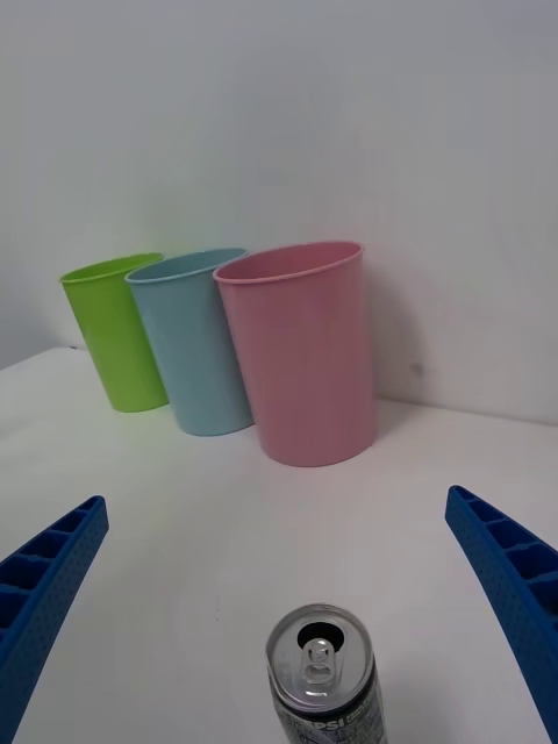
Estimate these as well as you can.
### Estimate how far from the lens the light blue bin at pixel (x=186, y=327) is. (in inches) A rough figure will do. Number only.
22

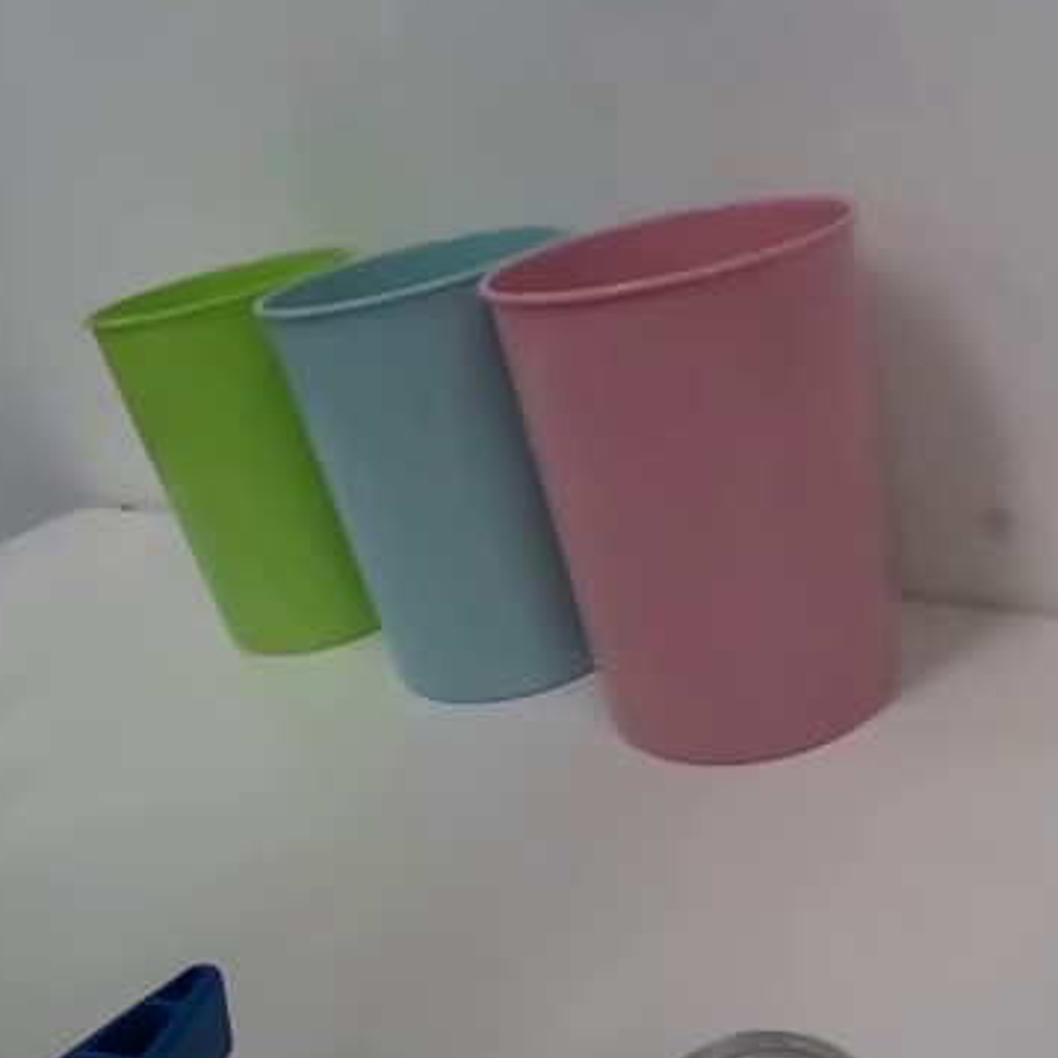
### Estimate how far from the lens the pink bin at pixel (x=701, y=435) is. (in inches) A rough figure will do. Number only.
18

